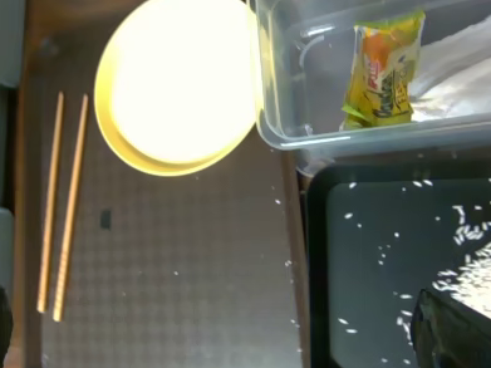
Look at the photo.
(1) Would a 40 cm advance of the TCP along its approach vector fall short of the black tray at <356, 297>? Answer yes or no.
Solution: no
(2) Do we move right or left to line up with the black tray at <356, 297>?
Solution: right
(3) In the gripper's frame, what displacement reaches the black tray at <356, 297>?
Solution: right: 11.6 cm, then down: 14.8 cm, then forward: 17.7 cm
